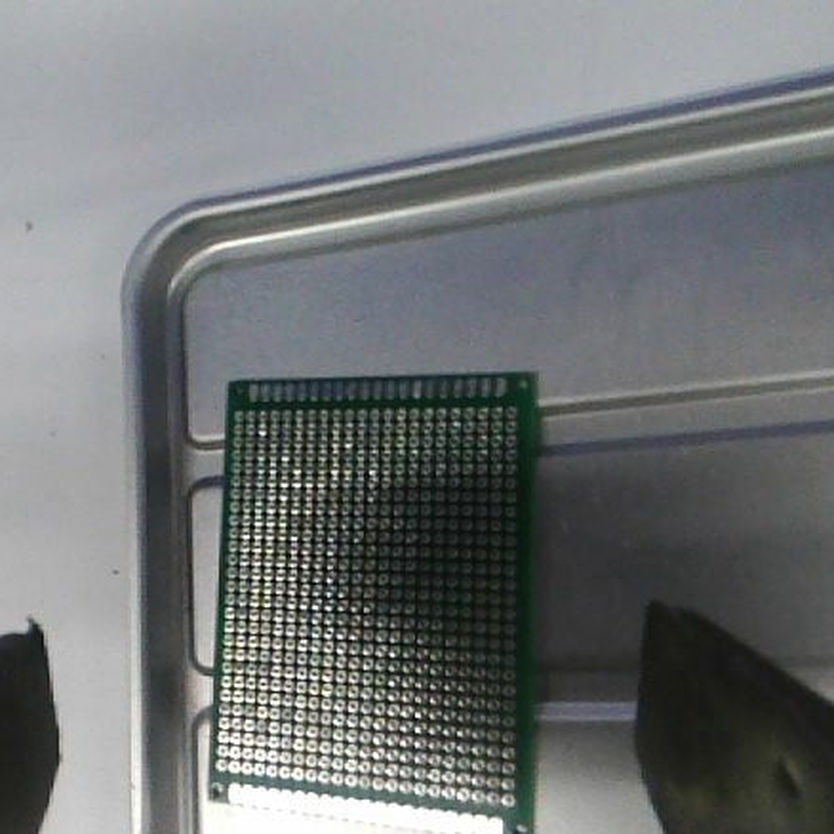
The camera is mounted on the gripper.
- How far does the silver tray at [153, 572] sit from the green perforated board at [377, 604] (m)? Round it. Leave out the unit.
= 0.05
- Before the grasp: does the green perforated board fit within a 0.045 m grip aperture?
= Nope.
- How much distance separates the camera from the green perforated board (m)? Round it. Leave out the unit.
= 0.17
